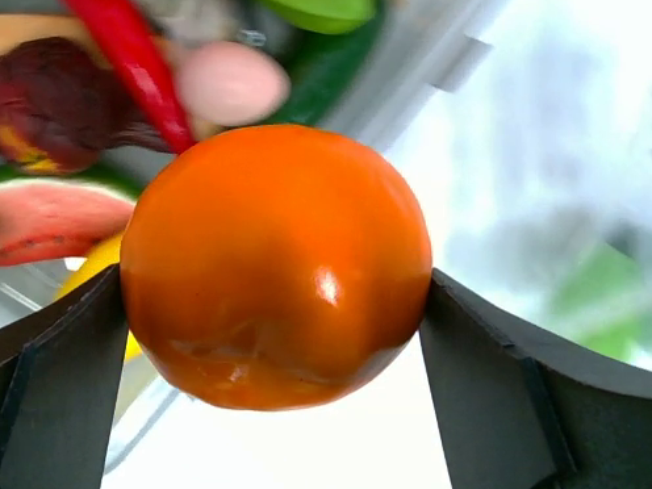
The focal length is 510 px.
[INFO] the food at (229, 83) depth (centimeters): 27.6
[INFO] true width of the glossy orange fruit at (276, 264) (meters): 0.077
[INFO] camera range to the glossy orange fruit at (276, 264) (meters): 0.109
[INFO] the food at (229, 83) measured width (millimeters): 58
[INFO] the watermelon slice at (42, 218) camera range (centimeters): 29.5
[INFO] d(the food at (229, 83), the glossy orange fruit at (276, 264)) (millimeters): 188
